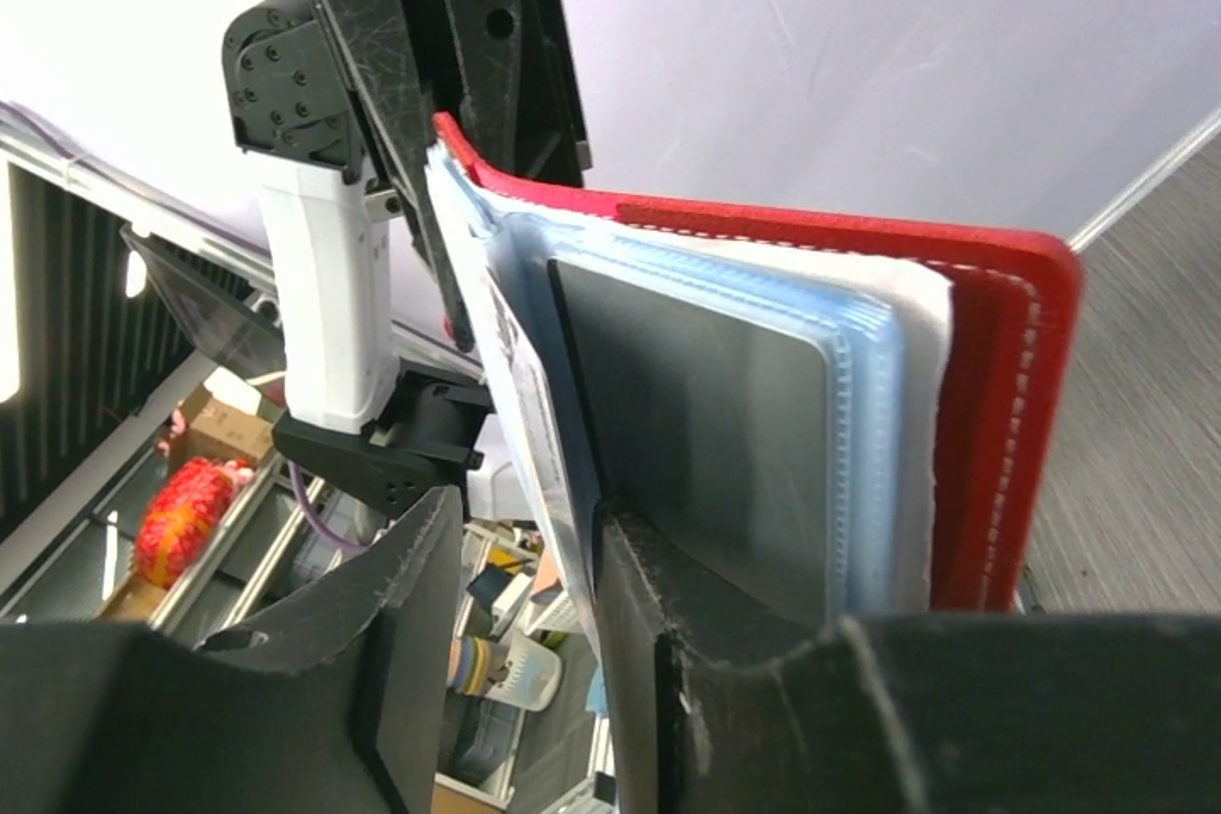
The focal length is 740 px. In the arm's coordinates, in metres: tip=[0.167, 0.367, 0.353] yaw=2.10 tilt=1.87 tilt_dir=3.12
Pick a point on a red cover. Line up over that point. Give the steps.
Red cover: pixel (1013, 270)
Going straight down, the gripper lands: right of the picture
Offset right in the picture ≈ 0.071 m, ignoring height (the point only appears left of the landing spot because of the viewpoint)
Offset up in the picture ≈ -0.062 m
Picture right, in the arm's axes = (cos(yaw), sin(yaw)) = (cos(2.10), sin(2.10)) = (-0.505, 0.863)
Picture up, in the arm's axes = (-sin(yaw), cos(yaw)) = (-0.863, -0.505)
Move = offset right · picture right + offset up · picture up = 0.071 · (-0.505, 0.863) + (-0.062) · (-0.863, -0.505) = (0.018, 0.093) m
Goal = tip + move = (0.167, 0.367) + (0.018, 0.093) = (0.185, 0.460) m
Distance to move = √(0.018² + 0.093²) = 0.095 m
Lined up to begin with (within 0.02 m)? 0.095 ≥ 0.02, so no
